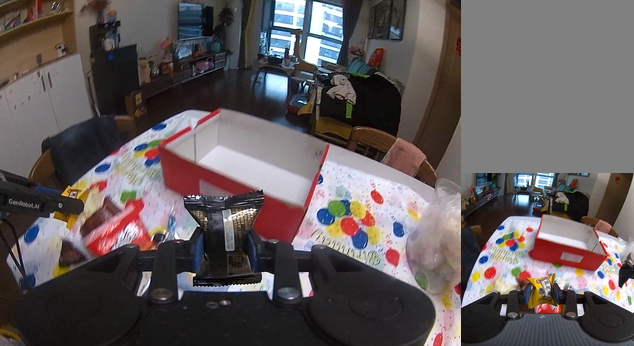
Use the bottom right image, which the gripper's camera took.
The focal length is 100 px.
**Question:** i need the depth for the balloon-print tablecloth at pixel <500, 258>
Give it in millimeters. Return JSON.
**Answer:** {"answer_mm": 357}

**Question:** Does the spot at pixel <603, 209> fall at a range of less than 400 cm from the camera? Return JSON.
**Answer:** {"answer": true}

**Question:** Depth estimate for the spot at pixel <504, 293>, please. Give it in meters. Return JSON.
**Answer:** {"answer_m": 0.237}

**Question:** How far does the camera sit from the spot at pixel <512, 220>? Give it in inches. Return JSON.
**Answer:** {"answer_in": 21.4}

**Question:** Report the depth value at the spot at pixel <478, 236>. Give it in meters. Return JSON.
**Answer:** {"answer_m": 0.511}

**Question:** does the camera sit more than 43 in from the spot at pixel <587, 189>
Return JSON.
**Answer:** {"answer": true}

